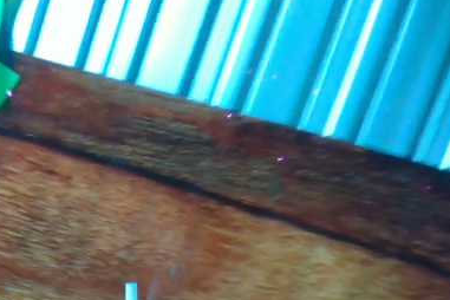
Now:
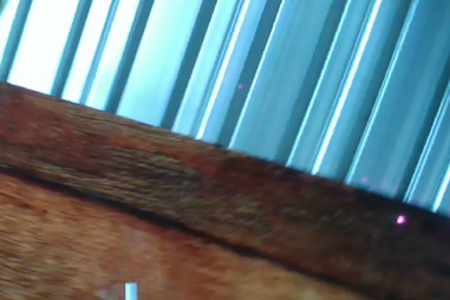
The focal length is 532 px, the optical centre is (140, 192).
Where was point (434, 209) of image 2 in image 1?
[441, 167]
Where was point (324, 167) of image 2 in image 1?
[335, 130]
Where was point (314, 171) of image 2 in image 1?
[325, 134]
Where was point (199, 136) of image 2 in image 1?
[214, 103]
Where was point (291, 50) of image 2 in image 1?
[301, 18]
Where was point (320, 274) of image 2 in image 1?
[332, 232]
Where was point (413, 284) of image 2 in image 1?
[423, 240]
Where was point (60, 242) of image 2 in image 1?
[85, 206]
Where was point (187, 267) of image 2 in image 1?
[204, 228]
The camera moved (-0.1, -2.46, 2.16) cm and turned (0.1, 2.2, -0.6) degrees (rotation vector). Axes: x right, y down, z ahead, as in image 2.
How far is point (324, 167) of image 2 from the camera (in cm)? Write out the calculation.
Match in image 1: (335, 130)
Lens distortion: small
Without the rotation = (335, 130) rotated by (-0.1, -2.2, 0.6) degrees = (313, 134)
Disparity in y = 134 − 167 = -33 px
Pixels from centre = 134 − 192 = -58 px
Depth = (focal length × move down − pixels from centre × move ahead) ÷ disparity = (532 × (-2.46) − (-58) × 2.16) ÷ (-33) = (-1308.72 − (-125.28)) ÷ (-33) = -1183.44 ÷ (-33) = 35.9 cm
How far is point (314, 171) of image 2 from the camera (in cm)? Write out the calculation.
Match in image 1: (325, 134)
Lens distortion: small
Without the rotation = (325, 134) rotated by (-0.1, -2.2, 0.6) degrees = (303, 137)
Disparity in y = 137 − 171 = -34 px
Pixels from centre = 137 − 192 = -55 px
Depth = (focal length × move down − pixels from centre × move ahead) ÷ disparity = (532 × (-2.46) − (-55) × 2.16) ÷ (-34) = (-1308.72 − (-118.8)) ÷ (-34) = -1189.92 ÷ (-34) = 35.0 cm
